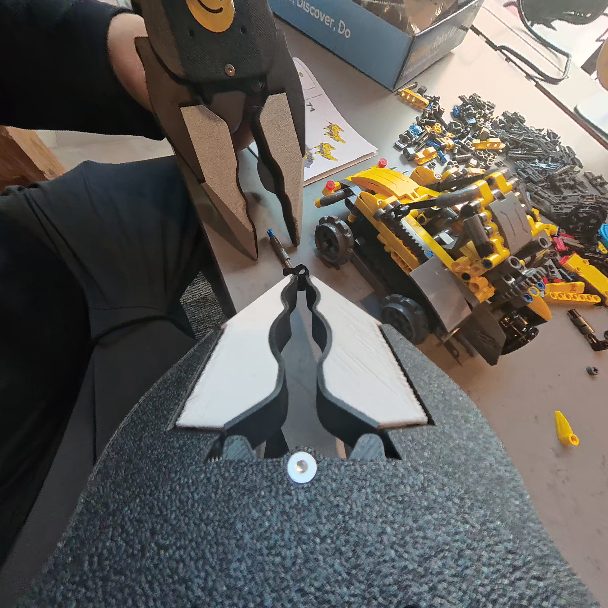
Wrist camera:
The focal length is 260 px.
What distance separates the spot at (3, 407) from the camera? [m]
Maybe 0.172 m.
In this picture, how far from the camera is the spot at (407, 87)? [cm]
The depth is 35.1 cm.
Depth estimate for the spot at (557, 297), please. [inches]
Close to 9.2 in.
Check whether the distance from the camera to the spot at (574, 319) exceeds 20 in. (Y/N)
N
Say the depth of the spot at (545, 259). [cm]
I'd say 24.3 cm.
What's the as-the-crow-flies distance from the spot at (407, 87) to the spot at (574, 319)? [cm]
I'd say 35.0 cm.
